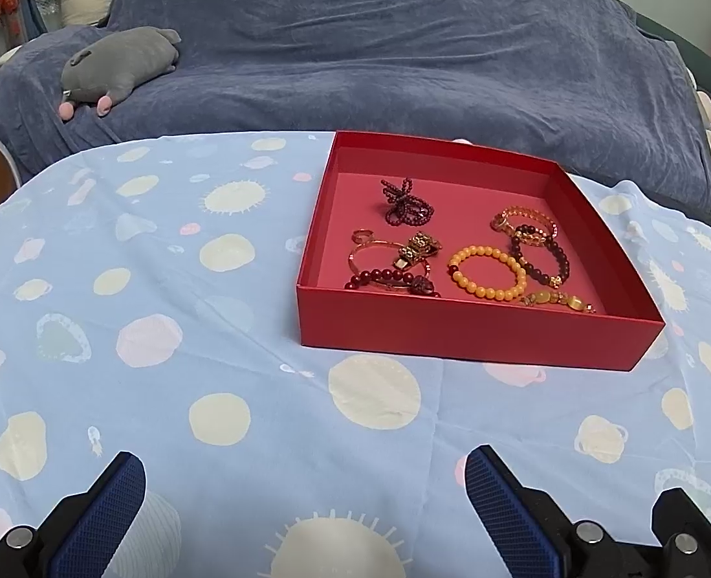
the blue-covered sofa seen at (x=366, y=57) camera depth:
42 inches
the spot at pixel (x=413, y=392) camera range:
9 inches
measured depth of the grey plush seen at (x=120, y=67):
33 inches
